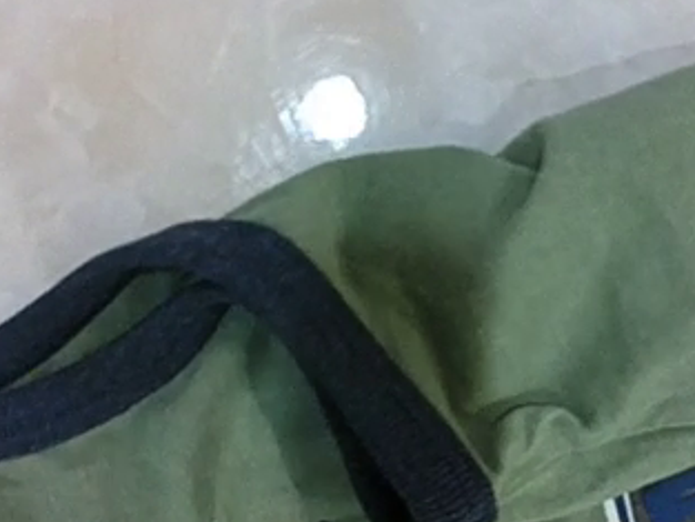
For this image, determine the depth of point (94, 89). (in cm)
17.1 cm.
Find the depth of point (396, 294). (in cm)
15.8 cm.
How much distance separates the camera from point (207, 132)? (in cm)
17.1 cm.
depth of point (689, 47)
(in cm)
16.7 cm.
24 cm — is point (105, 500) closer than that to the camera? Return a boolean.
True
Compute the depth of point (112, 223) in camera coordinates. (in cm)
17.3 cm.
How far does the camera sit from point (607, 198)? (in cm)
15.6 cm.
